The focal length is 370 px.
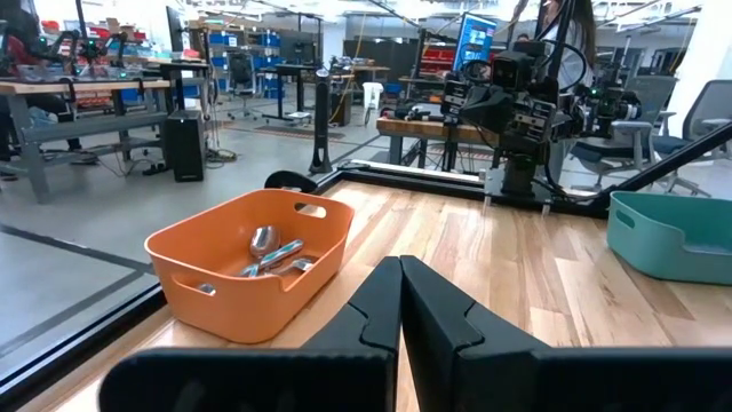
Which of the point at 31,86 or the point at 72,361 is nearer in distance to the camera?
the point at 72,361

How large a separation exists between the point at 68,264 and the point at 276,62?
160.50 inches

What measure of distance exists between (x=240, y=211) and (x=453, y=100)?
1.276 feet

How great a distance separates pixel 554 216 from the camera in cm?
68.4

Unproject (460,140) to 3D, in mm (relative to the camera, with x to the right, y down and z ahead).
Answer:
(423, -318, 1708)

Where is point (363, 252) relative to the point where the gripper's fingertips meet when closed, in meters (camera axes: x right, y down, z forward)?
(-0.018, 0.040, 0.404)

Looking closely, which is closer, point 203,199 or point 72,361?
point 72,361

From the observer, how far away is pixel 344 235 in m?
0.435

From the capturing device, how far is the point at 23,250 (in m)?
2.134

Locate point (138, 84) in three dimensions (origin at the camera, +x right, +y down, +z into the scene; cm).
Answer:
(-202.1, -110.1, 323.2)

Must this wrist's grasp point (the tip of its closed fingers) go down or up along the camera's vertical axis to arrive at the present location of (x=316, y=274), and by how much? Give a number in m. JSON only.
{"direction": "down", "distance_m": 0.049}

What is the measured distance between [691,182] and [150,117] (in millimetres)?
4899

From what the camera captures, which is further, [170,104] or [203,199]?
[170,104]

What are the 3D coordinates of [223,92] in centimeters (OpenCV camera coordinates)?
(-216.8, -175.2, 552.0)

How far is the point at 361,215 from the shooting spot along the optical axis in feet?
2.101

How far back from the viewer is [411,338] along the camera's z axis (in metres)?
0.087

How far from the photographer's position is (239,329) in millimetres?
328

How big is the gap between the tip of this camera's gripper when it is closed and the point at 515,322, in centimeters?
32.6

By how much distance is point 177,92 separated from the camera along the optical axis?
383.5 cm

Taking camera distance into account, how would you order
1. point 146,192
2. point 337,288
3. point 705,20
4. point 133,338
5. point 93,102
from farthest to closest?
point 705,20, point 93,102, point 146,192, point 337,288, point 133,338

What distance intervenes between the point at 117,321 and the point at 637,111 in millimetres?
1656

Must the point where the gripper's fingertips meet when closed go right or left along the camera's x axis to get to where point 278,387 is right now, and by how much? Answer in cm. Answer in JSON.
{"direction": "left", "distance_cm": 1.9}

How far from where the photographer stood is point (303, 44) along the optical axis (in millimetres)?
5050

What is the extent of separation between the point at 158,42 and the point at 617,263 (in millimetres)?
4953

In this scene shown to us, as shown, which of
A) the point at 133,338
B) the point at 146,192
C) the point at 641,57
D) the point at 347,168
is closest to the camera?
the point at 133,338

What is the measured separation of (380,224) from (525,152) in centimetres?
31.4

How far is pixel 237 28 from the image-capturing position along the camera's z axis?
4.839m
